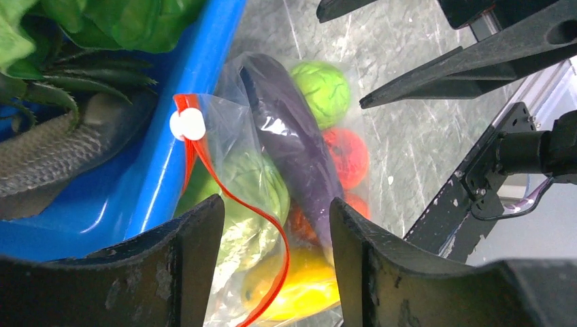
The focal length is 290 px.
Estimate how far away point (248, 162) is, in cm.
19.6
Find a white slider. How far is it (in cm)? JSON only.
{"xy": [187, 122], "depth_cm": 14.2}
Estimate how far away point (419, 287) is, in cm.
4.8
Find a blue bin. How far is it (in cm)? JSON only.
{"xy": [119, 200], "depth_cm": 23.8}
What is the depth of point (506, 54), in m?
0.122
